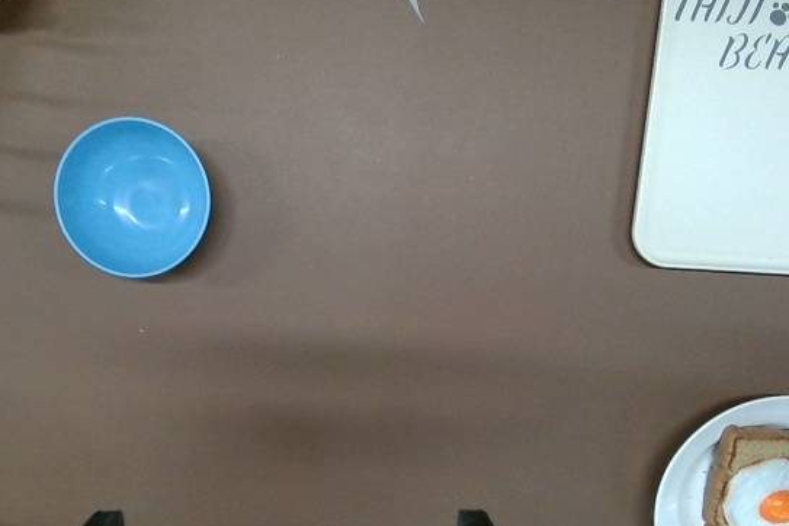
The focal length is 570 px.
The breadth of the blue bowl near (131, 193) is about 132 millimetres.
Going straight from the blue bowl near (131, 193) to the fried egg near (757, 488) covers 635 millimetres.
